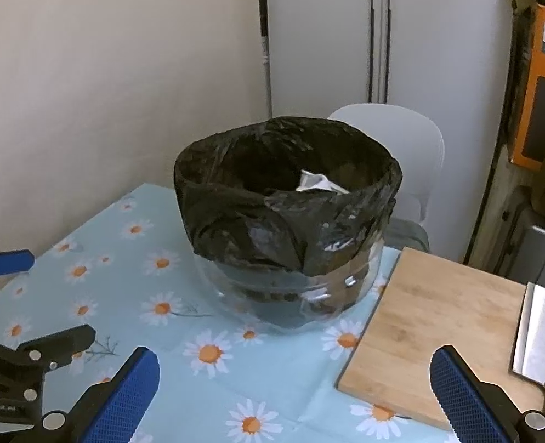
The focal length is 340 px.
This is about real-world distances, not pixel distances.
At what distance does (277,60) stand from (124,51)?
867 mm

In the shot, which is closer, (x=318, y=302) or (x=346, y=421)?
(x=346, y=421)

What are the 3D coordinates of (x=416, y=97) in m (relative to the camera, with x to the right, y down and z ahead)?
(0.546, -0.491, 1.163)

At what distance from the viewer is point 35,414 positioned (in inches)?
4.30

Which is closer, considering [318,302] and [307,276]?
[307,276]

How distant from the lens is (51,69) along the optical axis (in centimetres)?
51.7

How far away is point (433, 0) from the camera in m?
0.922

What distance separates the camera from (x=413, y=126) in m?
0.931

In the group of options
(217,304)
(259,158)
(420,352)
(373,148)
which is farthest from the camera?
(259,158)

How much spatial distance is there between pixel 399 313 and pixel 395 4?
1.159 meters

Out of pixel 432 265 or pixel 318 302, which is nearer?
pixel 318 302

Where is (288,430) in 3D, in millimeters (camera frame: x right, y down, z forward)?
(14, 199, 280)

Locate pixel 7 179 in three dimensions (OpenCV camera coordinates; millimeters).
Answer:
(-502, -95, 491)

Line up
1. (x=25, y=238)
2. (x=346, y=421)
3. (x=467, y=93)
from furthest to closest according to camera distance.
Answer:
(x=467, y=93) → (x=25, y=238) → (x=346, y=421)

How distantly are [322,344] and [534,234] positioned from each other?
721mm

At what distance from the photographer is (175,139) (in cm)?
86.3

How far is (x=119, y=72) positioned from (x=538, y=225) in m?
1.101

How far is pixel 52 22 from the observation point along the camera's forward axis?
0.480 m

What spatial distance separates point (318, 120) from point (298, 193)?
0.735 ft

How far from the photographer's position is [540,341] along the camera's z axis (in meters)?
0.294

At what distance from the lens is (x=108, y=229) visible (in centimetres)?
60.8

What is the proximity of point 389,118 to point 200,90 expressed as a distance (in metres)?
0.570

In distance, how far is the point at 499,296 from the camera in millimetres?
370
